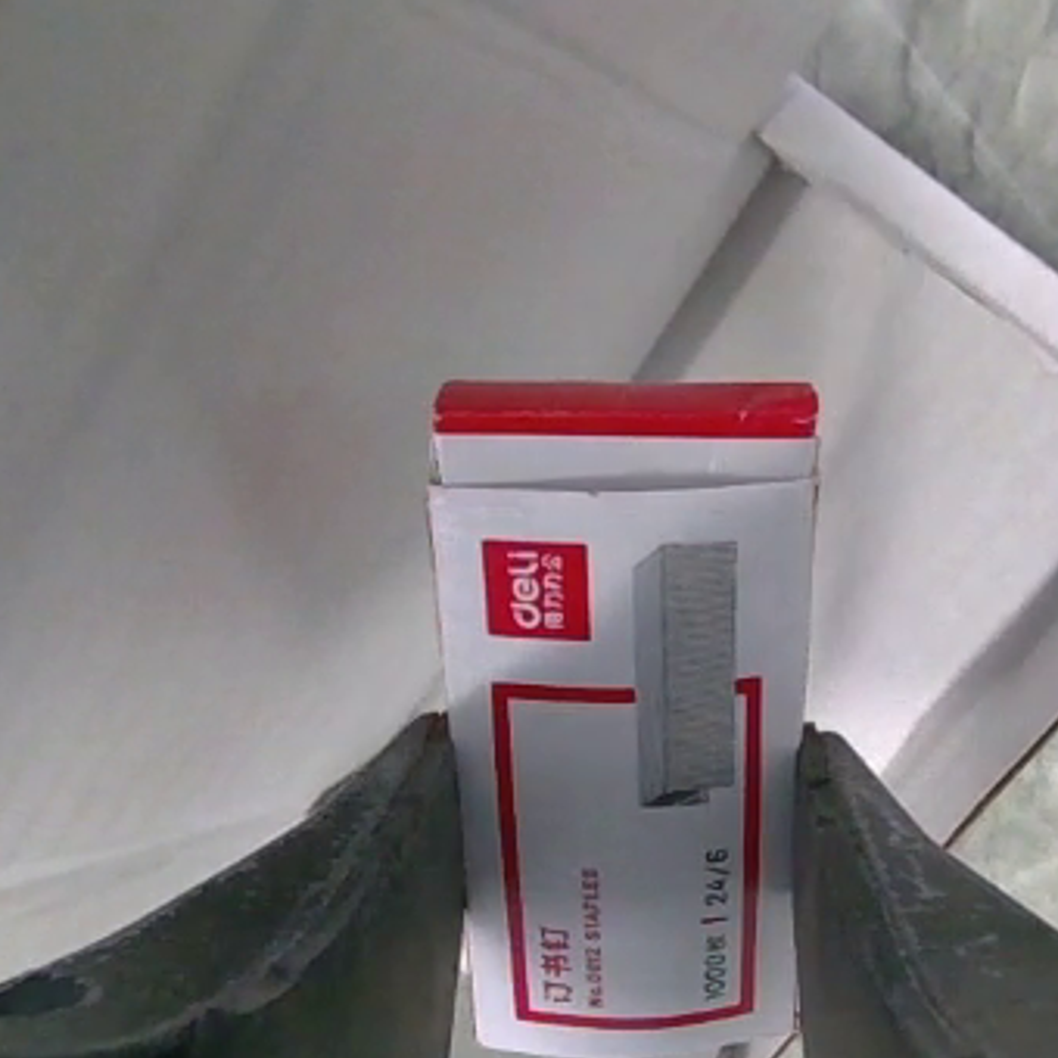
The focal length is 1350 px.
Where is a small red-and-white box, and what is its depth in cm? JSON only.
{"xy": [620, 490], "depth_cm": 12.2}
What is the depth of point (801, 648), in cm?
12.8
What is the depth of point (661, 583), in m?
0.124
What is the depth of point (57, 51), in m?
0.086
